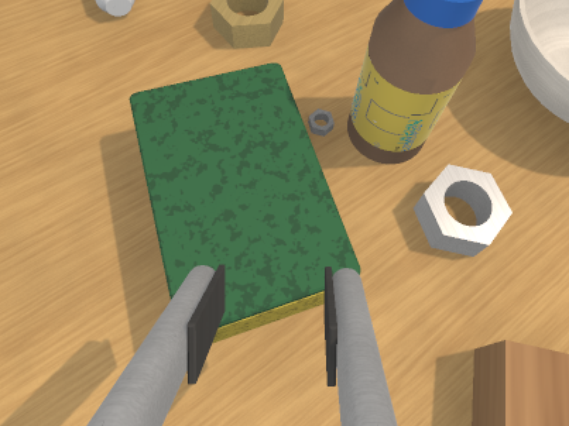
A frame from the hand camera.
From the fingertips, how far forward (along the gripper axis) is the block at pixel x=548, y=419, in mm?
29 millimeters
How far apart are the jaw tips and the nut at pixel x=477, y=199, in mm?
143 millimeters
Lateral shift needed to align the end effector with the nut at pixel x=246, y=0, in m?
0.031 meters to the left
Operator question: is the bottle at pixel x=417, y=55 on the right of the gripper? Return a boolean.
true
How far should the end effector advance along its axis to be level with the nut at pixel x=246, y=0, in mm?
177 millimeters
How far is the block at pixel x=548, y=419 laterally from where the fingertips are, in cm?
9.9 centimeters to the right
